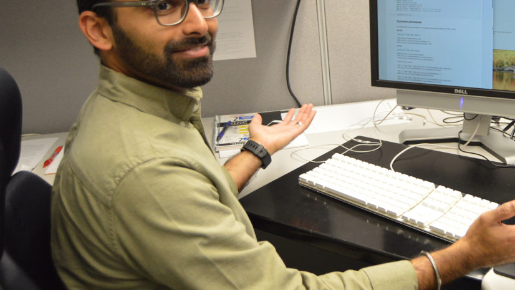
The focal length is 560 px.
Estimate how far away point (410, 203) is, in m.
1.03
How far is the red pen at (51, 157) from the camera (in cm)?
141.8
